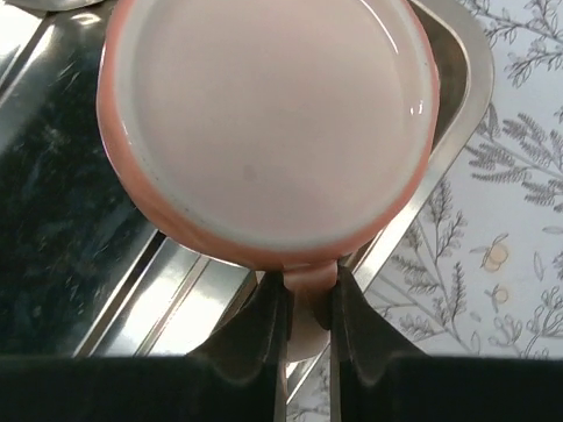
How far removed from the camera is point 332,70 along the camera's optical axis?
105 mm

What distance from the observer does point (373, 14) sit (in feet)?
0.349

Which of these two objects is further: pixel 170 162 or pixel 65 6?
pixel 65 6

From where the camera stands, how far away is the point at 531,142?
0.204 metres

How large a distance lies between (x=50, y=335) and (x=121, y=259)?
4.6 centimetres

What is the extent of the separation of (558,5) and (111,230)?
0.224 meters

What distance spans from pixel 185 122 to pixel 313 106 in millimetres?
28

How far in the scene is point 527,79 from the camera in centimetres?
20.1

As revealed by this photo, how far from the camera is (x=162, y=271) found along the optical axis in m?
0.204

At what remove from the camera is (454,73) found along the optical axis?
19.4 centimetres

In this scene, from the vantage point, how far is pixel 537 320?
0.694 ft

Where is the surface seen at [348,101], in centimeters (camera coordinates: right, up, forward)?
(1.5, 2.5, 10.5)

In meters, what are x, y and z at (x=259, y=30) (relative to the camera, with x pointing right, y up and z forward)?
(-0.005, 0.040, 0.103)

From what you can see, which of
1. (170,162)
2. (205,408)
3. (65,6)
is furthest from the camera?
(65,6)

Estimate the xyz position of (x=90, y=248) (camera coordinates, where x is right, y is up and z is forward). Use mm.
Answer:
(-82, -16, 203)

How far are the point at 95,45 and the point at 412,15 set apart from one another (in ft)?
0.460

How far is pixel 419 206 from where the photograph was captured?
19.8cm

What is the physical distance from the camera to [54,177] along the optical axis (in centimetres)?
20.0

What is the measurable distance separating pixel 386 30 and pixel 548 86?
0.451ft

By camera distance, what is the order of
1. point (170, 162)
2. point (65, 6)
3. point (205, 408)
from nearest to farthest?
point (205, 408), point (170, 162), point (65, 6)

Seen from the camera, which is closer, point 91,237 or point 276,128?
point 276,128

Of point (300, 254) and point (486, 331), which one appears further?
point (486, 331)
